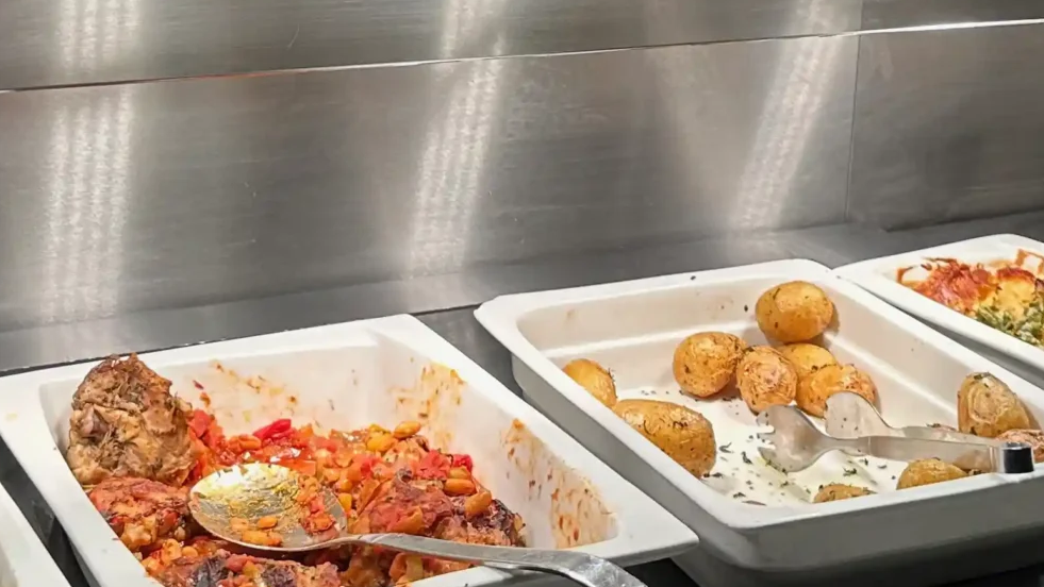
Q1. Next: pixel (128, 190) or the serving spoon at (316, 527), which is closer to the camera? Use a full sentence.
A1. Comparing how far pixel (128, 190) and the serving spoon at (316, 527) are from the camera, the nearer is the serving spoon at (316, 527).

Q2. distance camera the metal serving tongs at (883, 440)
Use a full sentence.
A2. Measured from the camera, the metal serving tongs at (883, 440) is 1.17 metres away.

Q3. dist the serving spoon at (316, 527) to the metal serving tongs at (883, 440)? Use a full sentence.
A3. A straight line from the serving spoon at (316, 527) to the metal serving tongs at (883, 440) would be 0.29 metres long.

